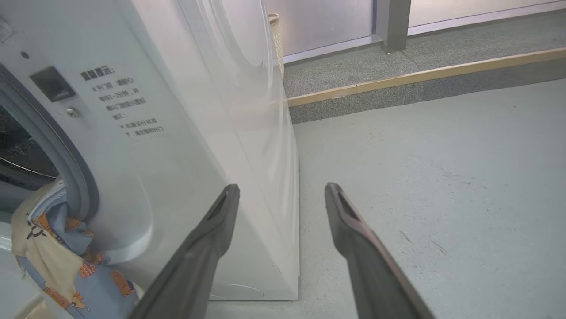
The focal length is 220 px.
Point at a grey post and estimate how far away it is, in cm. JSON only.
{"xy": [393, 22], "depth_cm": 74.9}
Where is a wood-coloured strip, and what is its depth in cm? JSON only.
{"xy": [420, 75], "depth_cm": 68.1}
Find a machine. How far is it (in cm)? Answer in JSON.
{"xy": [177, 155], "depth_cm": 15.5}
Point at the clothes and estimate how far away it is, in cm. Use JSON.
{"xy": [53, 248], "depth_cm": 23.2}
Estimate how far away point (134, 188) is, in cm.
19.8
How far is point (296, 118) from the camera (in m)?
0.78
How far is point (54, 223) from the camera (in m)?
0.22
